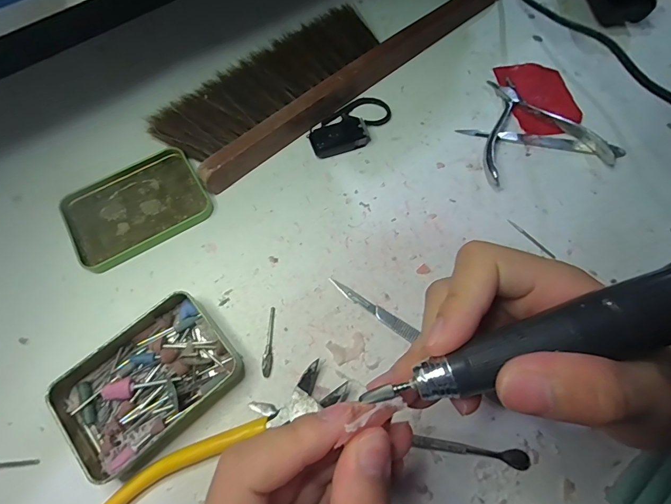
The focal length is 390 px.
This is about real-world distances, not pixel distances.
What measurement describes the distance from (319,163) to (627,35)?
351mm

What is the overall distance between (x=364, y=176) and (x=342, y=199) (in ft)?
0.092

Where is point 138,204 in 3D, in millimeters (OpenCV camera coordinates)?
(-153, -37, 294)

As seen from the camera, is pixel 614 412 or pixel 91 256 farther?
pixel 91 256

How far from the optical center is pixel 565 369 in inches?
5.17

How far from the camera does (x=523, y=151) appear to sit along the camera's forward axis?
0.326 meters

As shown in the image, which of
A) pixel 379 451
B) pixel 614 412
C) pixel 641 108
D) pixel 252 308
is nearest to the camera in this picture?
pixel 614 412

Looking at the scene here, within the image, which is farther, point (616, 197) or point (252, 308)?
point (616, 197)

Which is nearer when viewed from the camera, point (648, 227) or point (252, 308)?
point (252, 308)

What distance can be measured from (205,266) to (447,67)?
0.290 meters

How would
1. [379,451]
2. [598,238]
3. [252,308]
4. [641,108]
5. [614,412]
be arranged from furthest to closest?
[641,108], [598,238], [252,308], [379,451], [614,412]

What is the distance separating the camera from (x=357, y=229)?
11.60 inches

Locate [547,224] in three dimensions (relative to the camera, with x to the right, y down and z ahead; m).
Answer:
(0.163, -0.022, 0.302)

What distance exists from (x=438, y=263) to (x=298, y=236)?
105mm

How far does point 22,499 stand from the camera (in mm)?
228

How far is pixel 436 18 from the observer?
0.363 meters

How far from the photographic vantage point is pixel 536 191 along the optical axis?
0.314 meters

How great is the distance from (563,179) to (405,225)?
0.141 m

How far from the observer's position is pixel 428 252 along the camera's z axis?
0.290 metres

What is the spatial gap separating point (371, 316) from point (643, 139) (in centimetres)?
29.3

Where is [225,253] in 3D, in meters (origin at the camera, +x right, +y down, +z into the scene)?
(-0.081, 0.000, 0.284)

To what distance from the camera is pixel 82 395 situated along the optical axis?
23.9 centimetres

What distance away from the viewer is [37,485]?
0.753 ft
